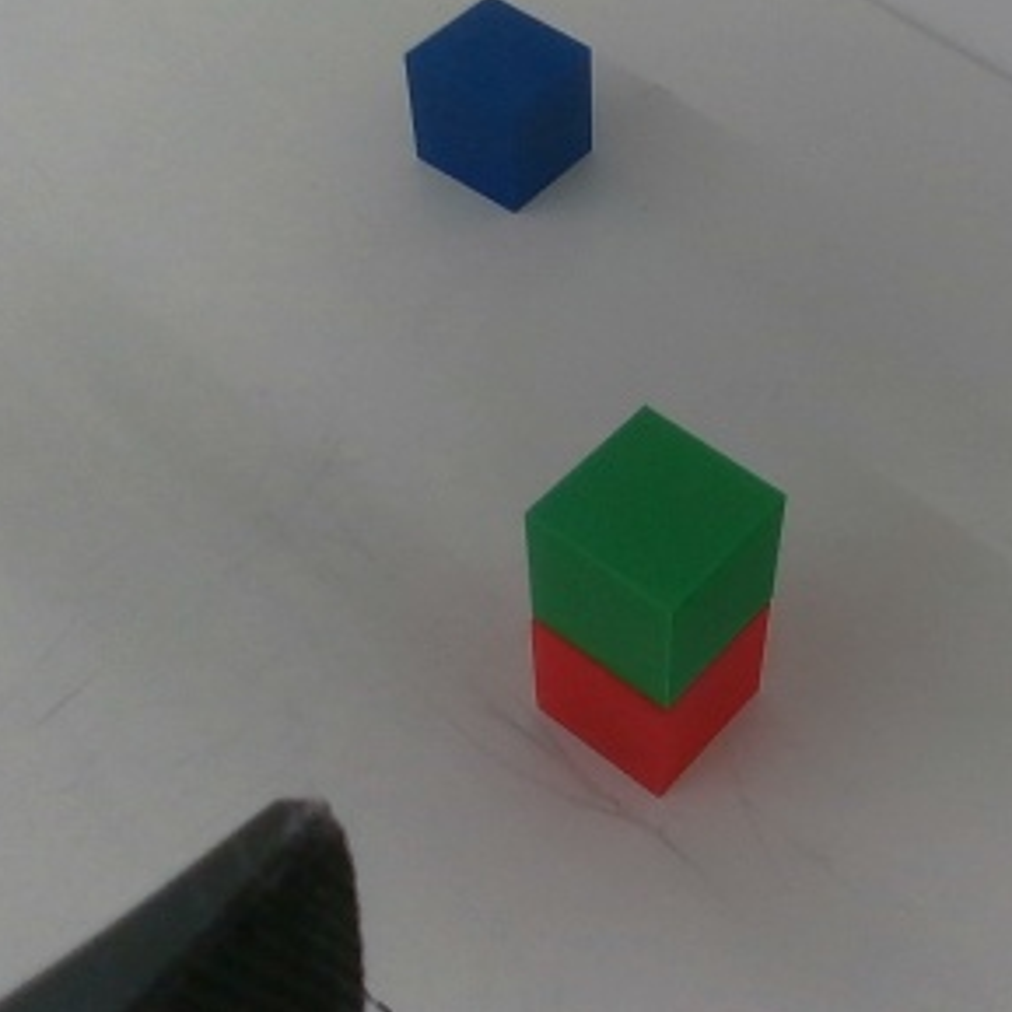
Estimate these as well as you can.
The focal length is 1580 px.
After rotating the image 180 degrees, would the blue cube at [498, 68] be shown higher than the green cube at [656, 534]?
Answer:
no
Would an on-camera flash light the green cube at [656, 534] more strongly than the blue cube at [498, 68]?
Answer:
yes
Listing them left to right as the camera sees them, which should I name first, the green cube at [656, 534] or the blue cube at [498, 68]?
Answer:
the blue cube
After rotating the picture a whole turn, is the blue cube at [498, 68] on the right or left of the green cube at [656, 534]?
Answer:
left
